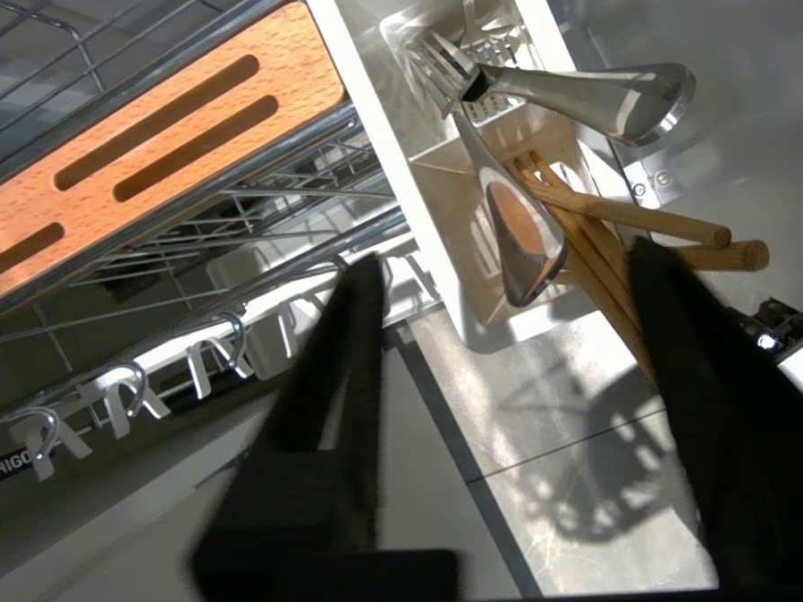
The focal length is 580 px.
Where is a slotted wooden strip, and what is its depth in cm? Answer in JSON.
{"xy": [262, 85], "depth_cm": 24.7}
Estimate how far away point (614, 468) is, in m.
0.812
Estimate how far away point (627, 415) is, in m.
0.792
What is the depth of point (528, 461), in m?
0.816
